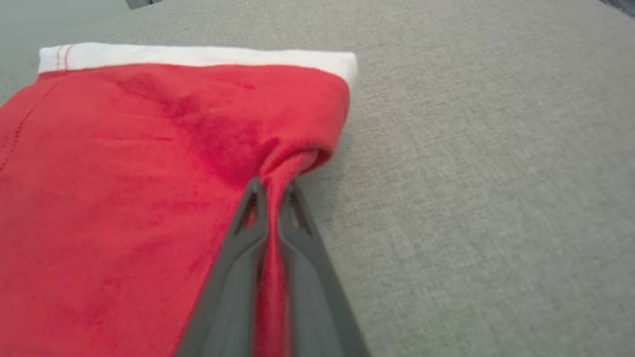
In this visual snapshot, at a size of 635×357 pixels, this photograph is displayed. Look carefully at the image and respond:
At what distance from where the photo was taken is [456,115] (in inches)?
6.22

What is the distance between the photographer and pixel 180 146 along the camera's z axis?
0.134 m

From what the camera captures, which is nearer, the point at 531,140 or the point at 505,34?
the point at 531,140

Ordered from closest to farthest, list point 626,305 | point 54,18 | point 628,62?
1. point 626,305
2. point 628,62
3. point 54,18

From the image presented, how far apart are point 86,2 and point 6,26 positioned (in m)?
0.162

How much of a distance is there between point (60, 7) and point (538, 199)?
2.465ft

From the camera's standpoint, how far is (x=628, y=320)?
10.2cm

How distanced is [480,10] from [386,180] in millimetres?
156

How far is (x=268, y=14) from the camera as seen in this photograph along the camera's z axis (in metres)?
0.231

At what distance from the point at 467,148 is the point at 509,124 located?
0.024 meters

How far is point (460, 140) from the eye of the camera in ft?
0.485

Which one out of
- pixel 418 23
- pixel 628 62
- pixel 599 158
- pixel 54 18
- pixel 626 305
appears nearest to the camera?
pixel 626 305

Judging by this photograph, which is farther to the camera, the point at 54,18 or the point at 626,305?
the point at 54,18

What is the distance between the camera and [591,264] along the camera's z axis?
0.360 feet

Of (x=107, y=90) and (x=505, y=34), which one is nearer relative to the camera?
(x=107, y=90)

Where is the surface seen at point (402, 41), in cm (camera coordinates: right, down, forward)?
(5.1, -8.3, 19.9)

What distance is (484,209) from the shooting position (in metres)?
0.125

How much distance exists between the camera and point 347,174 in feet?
0.469

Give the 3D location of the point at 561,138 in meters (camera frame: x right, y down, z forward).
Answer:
(0.100, -0.016, 0.142)

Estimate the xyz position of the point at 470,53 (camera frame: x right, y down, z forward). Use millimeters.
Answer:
(85, -70, 187)

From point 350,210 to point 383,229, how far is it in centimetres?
1.4

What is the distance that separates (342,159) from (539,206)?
0.074 meters

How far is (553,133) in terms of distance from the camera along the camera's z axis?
0.144 metres
